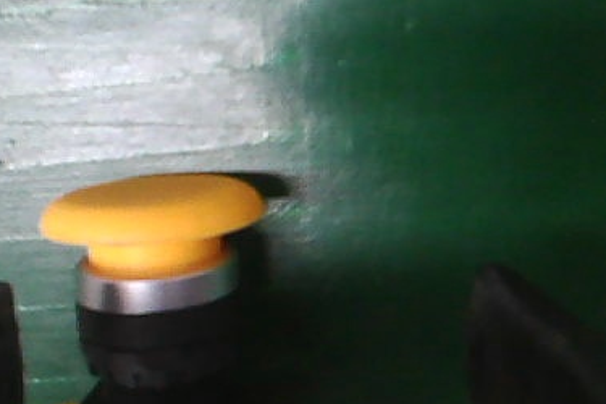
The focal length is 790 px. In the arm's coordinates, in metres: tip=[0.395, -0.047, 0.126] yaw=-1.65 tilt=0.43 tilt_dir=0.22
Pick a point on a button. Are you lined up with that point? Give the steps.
Button: at (154, 307)
Spot straight below the gripper: (286, 287)
Offset right in the picture ≈ -0.021 m
Offset up in the picture ≈ 0.000 m
Picture right, in the arm's axes = (cos(yaw), sin(yaw)) = (cos(-1.65), sin(-1.65)) = (-0.079, -0.997)
Picture up, in the arm's axes = (-sin(yaw), cos(yaw)) = (0.997, -0.079)
Move = offset right × picture right + offset up × picture up = -0.021 × (-0.079, -0.997) + 0.000 × (0.997, -0.079) = (0.002, 0.021) m
New position = tip + move = (0.395, -0.047) + (0.002, 0.021) = (0.397, -0.026) m
Length of the move = √(0.002² + 0.021²) = 0.021 m
Lined up (within 0.02 m)? 0.021 ≥ 0.02, so no
